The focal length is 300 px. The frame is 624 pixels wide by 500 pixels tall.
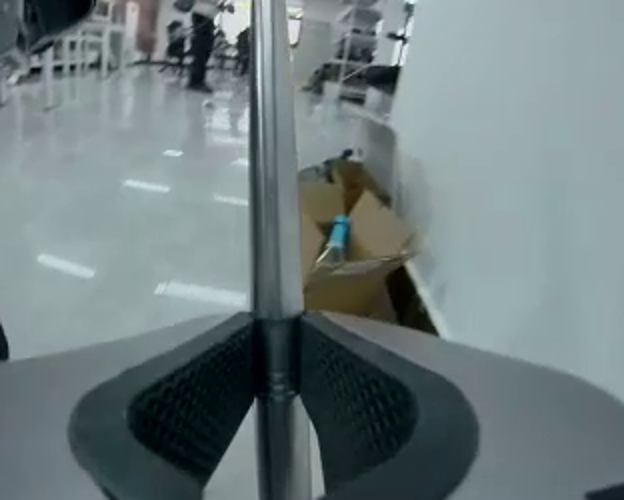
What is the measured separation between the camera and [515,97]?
349 millimetres

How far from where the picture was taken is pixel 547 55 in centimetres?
27.9

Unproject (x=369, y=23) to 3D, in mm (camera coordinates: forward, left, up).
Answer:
(3917, -1020, 3570)

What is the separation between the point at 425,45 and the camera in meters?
0.596

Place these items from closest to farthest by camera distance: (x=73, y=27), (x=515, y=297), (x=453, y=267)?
1. (x=73, y=27)
2. (x=515, y=297)
3. (x=453, y=267)

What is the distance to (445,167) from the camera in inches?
21.40

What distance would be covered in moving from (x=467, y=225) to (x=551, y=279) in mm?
184

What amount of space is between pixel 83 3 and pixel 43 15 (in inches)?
1.27

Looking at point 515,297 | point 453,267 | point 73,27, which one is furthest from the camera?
point 453,267

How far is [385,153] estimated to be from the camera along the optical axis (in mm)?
668

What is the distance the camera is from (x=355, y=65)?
4.223 m

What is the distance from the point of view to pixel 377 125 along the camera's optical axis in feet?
2.195

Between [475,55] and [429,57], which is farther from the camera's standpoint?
[429,57]

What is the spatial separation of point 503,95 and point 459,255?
26.4 cm

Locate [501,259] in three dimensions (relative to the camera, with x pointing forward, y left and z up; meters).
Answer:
(0.398, -0.261, -0.024)

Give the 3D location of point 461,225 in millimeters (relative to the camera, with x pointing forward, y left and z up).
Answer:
(494, -252, 33)

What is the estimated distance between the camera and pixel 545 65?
0.287m

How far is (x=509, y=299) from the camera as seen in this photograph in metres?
0.381

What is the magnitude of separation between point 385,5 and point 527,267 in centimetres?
504.3

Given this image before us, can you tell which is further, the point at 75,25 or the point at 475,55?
the point at 475,55

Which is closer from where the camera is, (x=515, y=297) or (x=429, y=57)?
(x=515, y=297)

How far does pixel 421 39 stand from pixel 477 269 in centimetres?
56.8

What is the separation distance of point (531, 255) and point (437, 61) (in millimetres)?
464
